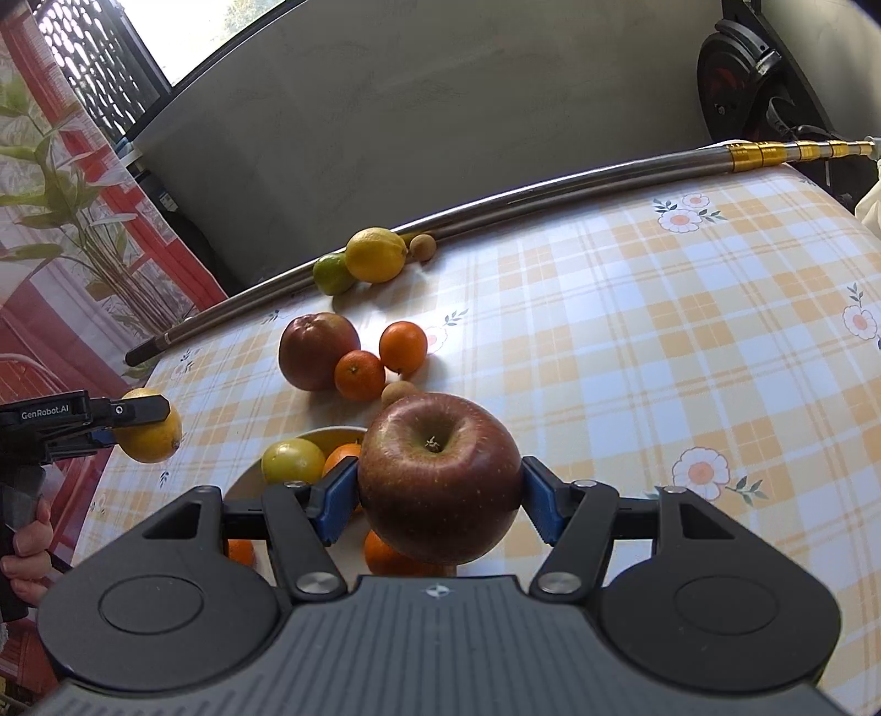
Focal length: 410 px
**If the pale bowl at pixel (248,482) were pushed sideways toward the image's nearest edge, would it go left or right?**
left

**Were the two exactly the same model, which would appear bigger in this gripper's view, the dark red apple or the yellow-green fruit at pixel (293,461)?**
the dark red apple

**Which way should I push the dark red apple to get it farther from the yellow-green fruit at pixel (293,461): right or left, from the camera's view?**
right

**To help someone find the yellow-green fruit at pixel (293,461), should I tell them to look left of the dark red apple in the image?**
yes

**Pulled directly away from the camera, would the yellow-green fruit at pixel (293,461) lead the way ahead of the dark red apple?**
yes

